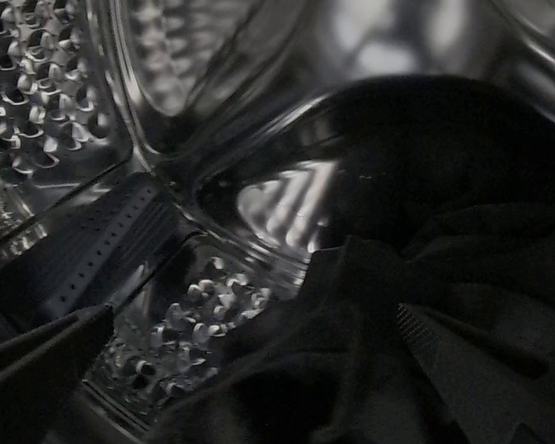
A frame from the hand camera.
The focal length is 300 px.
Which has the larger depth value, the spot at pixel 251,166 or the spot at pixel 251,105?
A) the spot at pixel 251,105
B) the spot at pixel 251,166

B

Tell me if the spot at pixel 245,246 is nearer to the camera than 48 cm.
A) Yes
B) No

A

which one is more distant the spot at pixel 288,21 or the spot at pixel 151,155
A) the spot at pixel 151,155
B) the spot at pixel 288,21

A

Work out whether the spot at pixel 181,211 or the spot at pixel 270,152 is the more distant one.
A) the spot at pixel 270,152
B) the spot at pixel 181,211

B

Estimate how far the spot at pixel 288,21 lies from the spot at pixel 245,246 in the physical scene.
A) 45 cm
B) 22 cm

B

